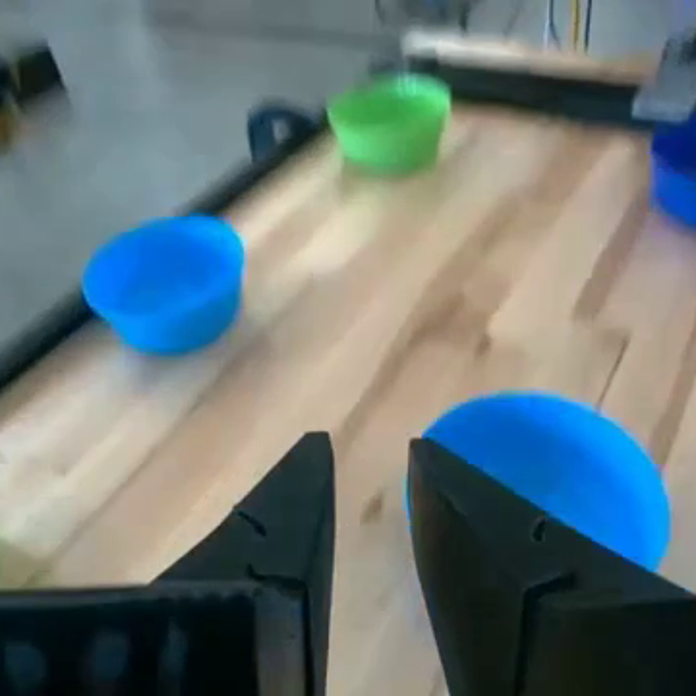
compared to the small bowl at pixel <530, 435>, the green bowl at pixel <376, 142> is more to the left in this shot.
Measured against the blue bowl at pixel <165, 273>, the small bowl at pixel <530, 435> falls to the right in the image.
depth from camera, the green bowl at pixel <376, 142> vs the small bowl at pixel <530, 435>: farther
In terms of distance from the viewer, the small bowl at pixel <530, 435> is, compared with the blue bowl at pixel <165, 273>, closer.
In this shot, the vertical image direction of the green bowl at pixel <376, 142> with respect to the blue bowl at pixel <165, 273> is up.
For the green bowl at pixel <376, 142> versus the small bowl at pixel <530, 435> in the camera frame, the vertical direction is up.
